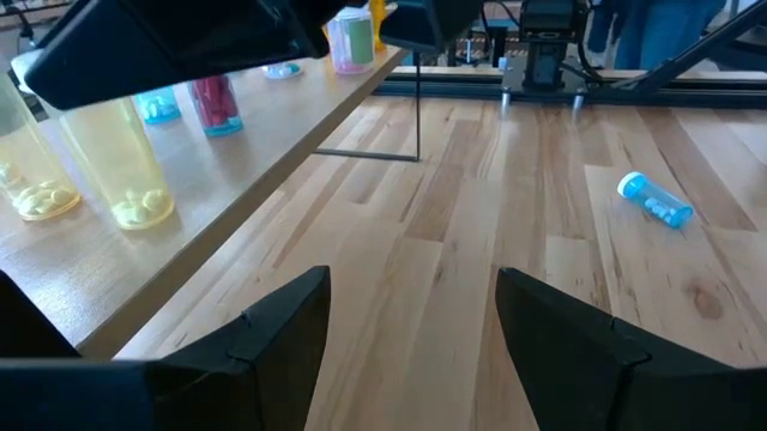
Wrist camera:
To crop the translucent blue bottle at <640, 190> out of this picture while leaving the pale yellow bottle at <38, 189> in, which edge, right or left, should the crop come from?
right
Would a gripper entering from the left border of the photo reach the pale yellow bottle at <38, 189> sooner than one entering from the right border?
yes
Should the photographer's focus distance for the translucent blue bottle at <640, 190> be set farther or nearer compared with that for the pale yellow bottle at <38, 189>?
farther
